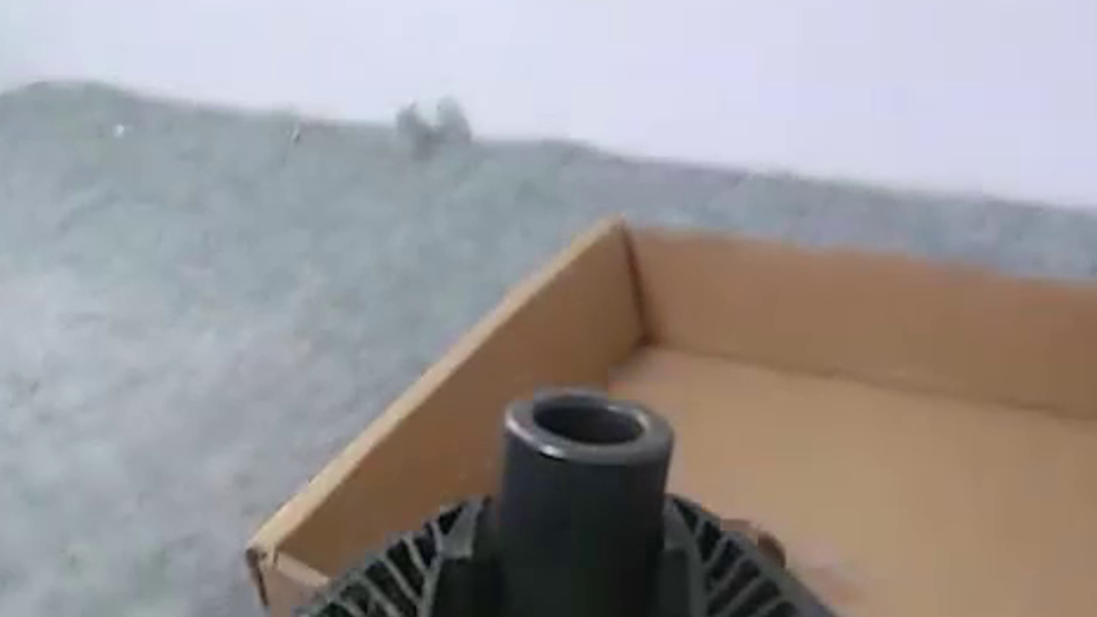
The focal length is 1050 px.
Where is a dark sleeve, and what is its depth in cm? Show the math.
Pixel: (569, 599)
Edges: (498, 557), (660, 578)
Size in pixels = √((660 − 498)² + (578 − 557)²) = 163 px
True size ≈ 1.8 cm
Distance = focal length × true size / size in pixels = 1050 × 1.8 / 163 = 11.6 cm
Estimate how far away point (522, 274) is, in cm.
36.5
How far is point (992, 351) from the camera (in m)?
0.269
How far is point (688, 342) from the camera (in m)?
0.310
